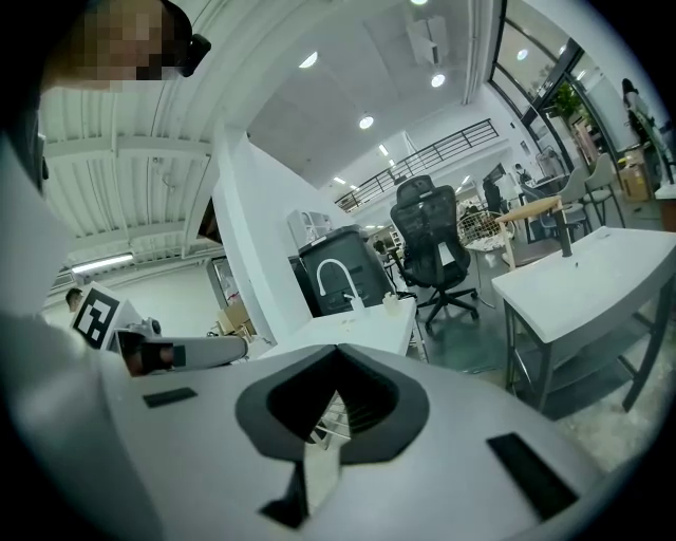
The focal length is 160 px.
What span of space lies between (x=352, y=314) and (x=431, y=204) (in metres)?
0.91

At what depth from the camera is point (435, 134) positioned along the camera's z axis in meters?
4.07

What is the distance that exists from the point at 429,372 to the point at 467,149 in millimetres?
6669

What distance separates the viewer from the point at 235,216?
1.01m

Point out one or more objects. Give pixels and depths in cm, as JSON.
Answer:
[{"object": "bottle", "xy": [392, 303], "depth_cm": 69.0}]

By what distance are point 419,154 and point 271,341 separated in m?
6.62

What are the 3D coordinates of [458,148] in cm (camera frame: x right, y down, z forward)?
(391.5, -383.9, 368.4)

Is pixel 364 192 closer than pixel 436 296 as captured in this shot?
No

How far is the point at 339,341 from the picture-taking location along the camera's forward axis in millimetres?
654

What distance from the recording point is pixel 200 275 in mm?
3253

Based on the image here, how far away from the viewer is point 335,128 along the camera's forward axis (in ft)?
14.04

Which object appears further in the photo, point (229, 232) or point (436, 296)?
point (229, 232)

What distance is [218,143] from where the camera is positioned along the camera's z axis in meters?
1.03

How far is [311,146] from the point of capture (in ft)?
15.49

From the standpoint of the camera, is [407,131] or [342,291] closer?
[342,291]

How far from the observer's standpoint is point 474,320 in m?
0.97

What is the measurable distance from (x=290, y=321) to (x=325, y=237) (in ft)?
2.04

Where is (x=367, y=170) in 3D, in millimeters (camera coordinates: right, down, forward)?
(1141, -3744, 5573)
